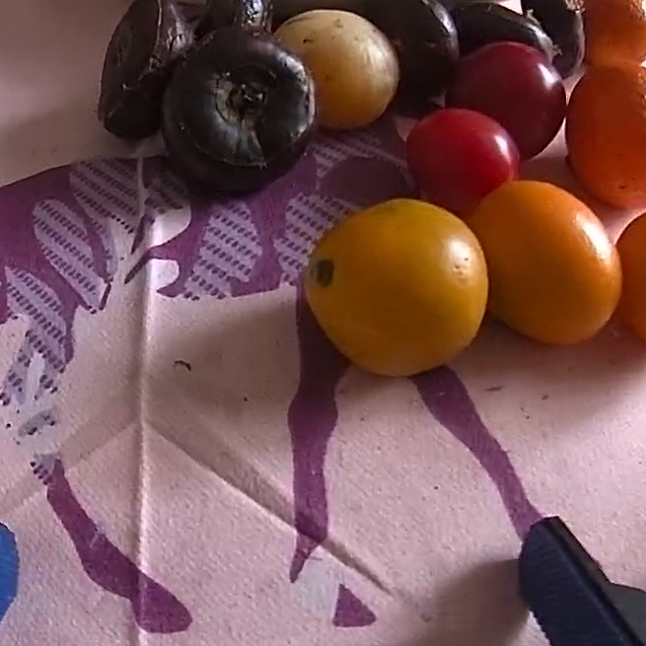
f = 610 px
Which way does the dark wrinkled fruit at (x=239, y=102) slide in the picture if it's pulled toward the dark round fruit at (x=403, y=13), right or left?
right
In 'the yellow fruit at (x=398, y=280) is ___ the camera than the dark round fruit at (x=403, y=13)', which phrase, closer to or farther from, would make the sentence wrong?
farther from
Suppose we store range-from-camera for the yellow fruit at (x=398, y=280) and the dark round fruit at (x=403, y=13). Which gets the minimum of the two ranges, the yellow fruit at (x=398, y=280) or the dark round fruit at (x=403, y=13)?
the yellow fruit
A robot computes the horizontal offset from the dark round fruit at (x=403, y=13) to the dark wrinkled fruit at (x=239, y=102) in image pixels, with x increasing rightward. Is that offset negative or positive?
negative
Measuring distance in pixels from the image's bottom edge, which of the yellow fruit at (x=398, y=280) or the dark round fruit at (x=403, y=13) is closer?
the yellow fruit
